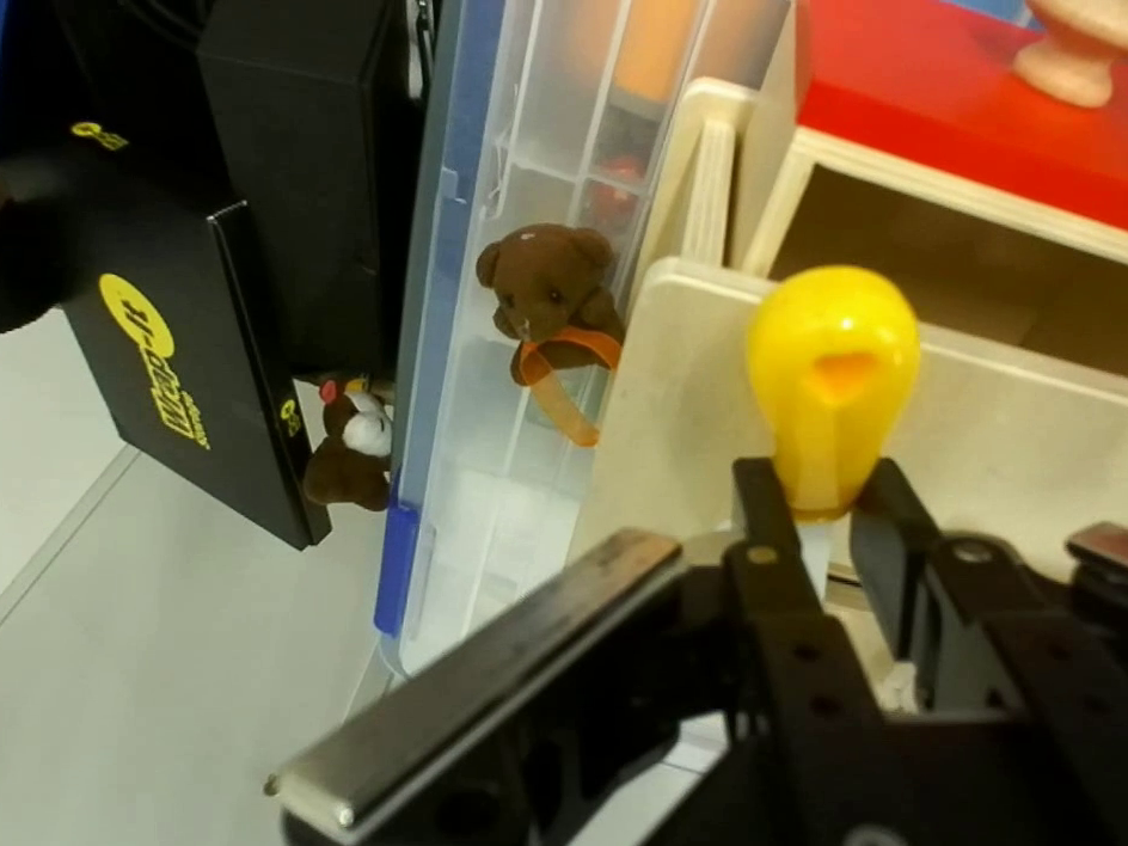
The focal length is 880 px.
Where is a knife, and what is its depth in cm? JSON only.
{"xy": [832, 335], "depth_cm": 14.0}
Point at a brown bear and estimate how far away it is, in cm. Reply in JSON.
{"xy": [550, 286], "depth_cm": 27.0}
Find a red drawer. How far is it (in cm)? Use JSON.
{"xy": [1053, 143], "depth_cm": 16.0}
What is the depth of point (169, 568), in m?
1.092
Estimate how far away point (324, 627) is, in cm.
108.7
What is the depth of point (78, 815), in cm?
91.9
